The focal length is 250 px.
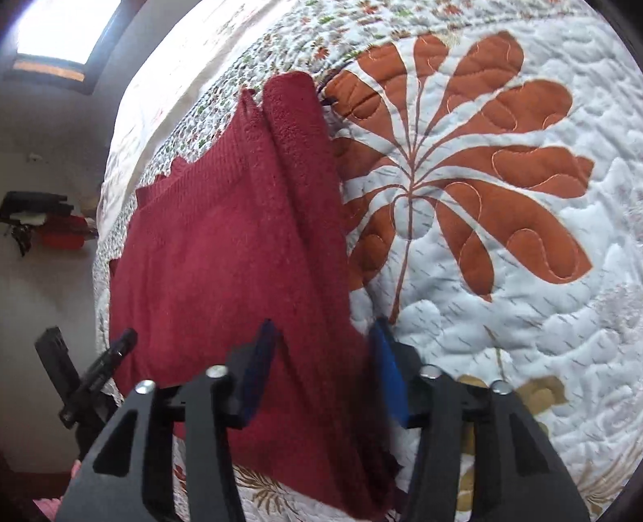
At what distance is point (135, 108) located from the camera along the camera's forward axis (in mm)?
558

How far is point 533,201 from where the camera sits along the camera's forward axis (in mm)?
65

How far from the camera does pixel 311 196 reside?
0.109 meters

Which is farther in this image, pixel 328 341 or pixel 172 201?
pixel 172 201

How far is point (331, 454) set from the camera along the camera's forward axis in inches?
3.87

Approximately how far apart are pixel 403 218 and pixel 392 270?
22mm

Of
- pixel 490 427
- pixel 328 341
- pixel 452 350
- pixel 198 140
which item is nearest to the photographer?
pixel 490 427

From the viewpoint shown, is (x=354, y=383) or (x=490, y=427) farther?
(x=354, y=383)

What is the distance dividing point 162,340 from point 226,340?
0.101 meters

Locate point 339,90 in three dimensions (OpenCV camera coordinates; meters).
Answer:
(0.010, -0.098, 0.120)

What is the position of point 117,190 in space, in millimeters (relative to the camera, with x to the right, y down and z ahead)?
(-597, -210, 529)

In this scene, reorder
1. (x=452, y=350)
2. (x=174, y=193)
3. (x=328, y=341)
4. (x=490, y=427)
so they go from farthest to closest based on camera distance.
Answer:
(x=174, y=193)
(x=328, y=341)
(x=452, y=350)
(x=490, y=427)

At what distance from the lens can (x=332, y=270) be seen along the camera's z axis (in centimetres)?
10.8

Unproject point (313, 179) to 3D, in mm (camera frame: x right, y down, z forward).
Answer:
(-4, -37, 110)

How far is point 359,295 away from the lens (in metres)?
0.113

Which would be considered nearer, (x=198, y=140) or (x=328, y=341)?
(x=328, y=341)

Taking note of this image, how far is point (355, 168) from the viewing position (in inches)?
4.50

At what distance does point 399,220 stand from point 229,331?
11.9cm

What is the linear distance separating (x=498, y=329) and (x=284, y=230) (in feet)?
0.312

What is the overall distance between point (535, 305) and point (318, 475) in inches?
5.33

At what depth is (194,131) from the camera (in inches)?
10.50

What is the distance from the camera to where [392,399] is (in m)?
0.076
